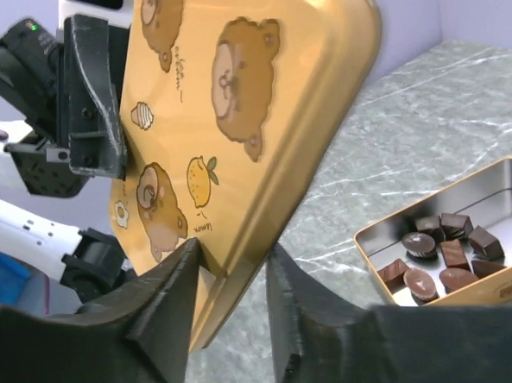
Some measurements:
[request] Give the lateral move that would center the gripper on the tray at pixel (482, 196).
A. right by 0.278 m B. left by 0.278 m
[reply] A. right by 0.278 m
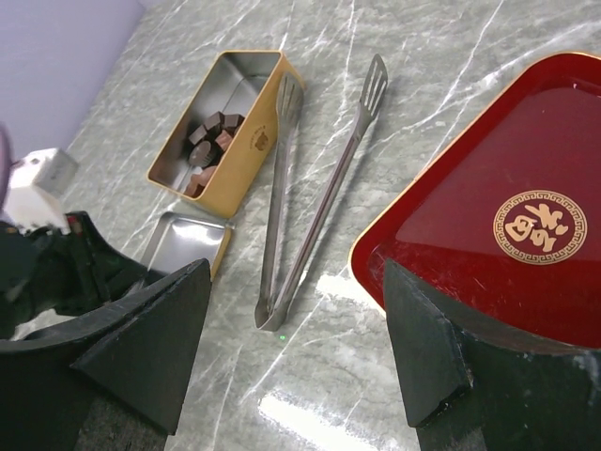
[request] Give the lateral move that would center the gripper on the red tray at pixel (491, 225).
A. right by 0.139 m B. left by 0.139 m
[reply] A. right by 0.139 m
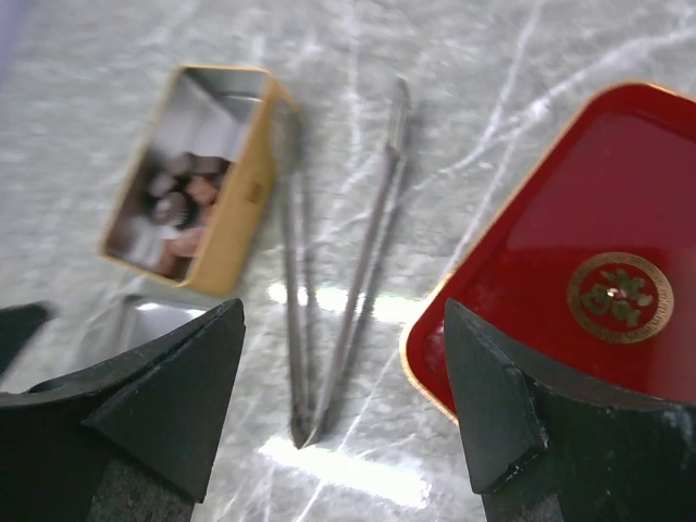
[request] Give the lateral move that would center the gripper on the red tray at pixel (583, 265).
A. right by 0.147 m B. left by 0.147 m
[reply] A. right by 0.147 m
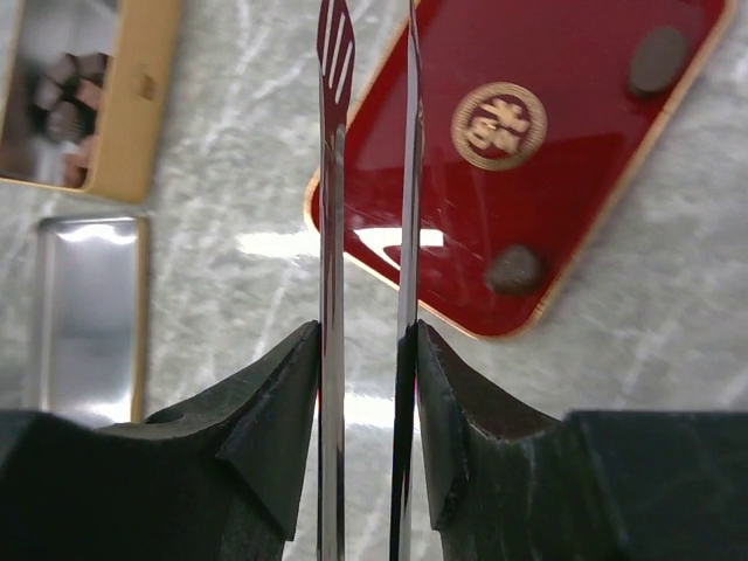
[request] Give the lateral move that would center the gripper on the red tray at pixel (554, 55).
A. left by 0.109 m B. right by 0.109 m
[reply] B. right by 0.109 m
